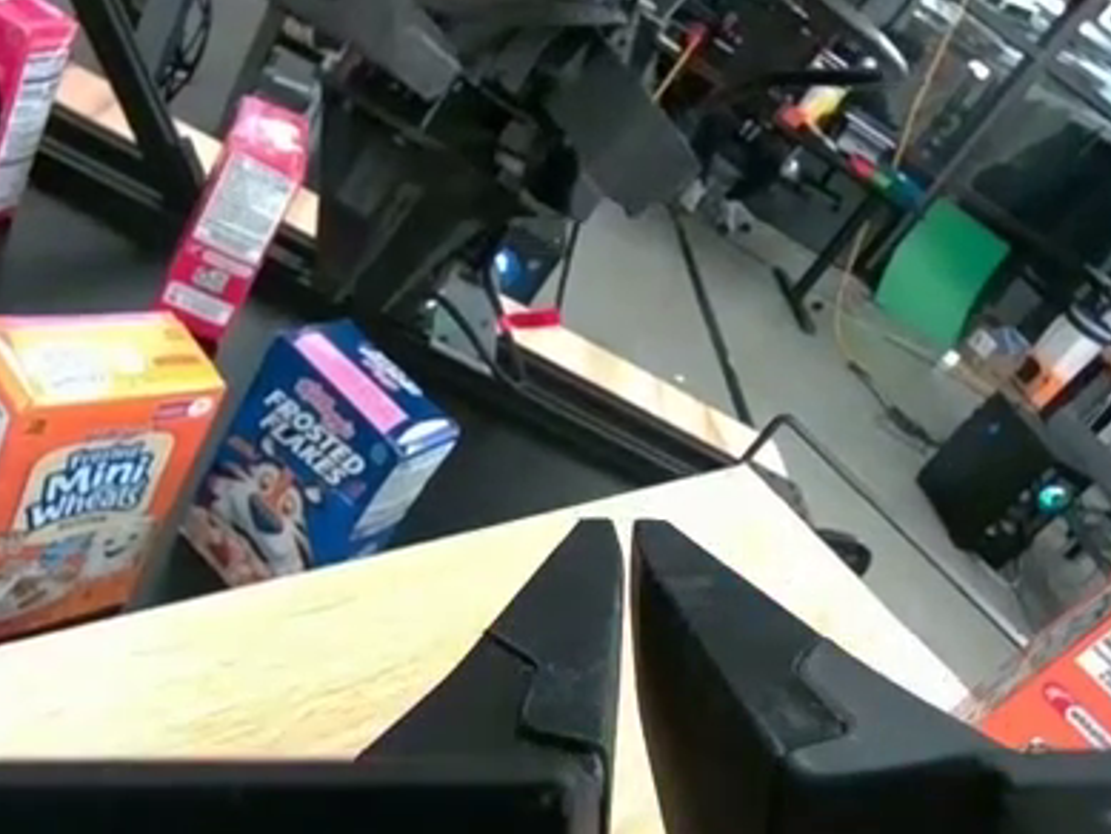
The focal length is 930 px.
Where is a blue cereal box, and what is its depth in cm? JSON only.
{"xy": [341, 441], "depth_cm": 36.5}
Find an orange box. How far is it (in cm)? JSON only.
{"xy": [81, 398], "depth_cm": 28.3}
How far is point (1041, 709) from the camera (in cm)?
26.7
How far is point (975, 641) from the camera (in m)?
2.842
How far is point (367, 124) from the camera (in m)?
0.320
